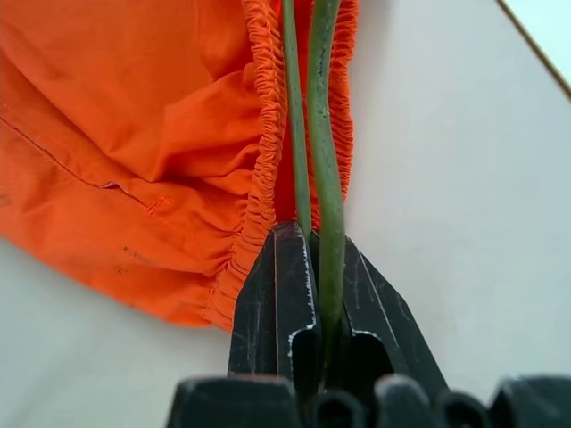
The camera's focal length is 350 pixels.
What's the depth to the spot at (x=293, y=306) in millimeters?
60
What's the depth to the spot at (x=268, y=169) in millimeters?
96
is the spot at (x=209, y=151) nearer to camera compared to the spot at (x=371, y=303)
No
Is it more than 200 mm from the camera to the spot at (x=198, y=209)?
No
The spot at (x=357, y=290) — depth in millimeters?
65
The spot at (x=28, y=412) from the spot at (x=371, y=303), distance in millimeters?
143
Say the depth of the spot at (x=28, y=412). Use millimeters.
131
